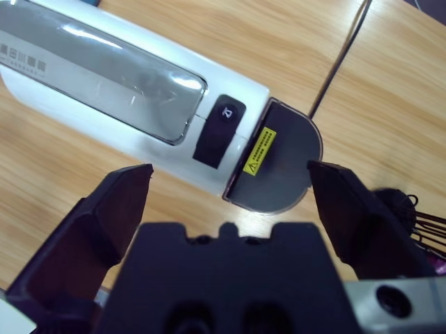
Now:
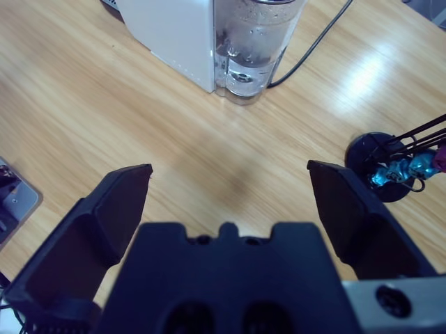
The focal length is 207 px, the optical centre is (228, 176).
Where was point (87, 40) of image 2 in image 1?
[96, 151]
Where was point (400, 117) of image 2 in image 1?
[406, 165]
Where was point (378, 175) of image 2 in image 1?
hidden
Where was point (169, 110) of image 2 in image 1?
[191, 205]
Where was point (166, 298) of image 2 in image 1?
on the gripper
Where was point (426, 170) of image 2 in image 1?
hidden
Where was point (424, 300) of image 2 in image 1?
on the gripper
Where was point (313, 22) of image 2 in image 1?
[313, 72]
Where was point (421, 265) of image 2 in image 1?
on the gripper
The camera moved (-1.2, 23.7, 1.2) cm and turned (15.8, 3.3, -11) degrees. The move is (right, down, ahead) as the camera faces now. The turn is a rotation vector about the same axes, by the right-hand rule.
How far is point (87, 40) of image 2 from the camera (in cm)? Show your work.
Same point in image 1: (96, 151)
Lens distortion: small
With the camera's turn undone = (96, 151) rotated by (-15.8, -3.3, 11) degrees = (82, 181)
Parallax in y = 181 - 40 = 141 px
Pixels from centre = 181 - 176 = 5 px
Depth = (focal length · move down - pixels from centre · move ahead) / parallax = (207 · 23.7 - 5 · 1.2) / 141 = (4905.9 - 6) / 141 = 4899.9 / 141 = 34.8 cm
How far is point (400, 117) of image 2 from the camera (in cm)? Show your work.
Same point in image 1: (406, 165)
Lens distortion: small
With the camera's turn undone = (406, 165) rotated by (-15.8, -3.3, 11) degrees = (387, 255)
Parallax in y = 255 - 117 = 138 px
Pixels from centre = 255 - 176 = 79 px
Depth = (focal length · move down - pixels from centre · move ahead) / parallax = (207 · 23.7 - 79 · 1.2) / 138 = (4905.9 - 94.8) / 138 = 4811.1 / 138 = 34.9 cm
